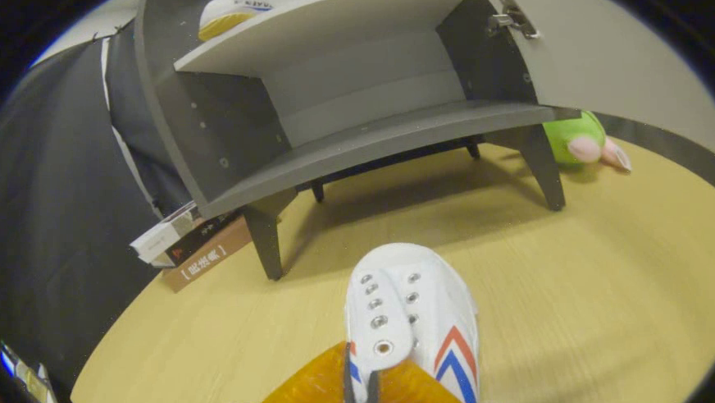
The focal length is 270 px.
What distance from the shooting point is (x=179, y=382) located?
0.150 m

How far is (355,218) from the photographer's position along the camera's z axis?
1.156 ft

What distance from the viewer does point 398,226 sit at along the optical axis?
0.956ft

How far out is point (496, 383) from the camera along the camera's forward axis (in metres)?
0.092

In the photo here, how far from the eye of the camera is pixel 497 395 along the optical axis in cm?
8.5

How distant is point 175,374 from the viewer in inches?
6.37

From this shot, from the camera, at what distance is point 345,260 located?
0.855 feet
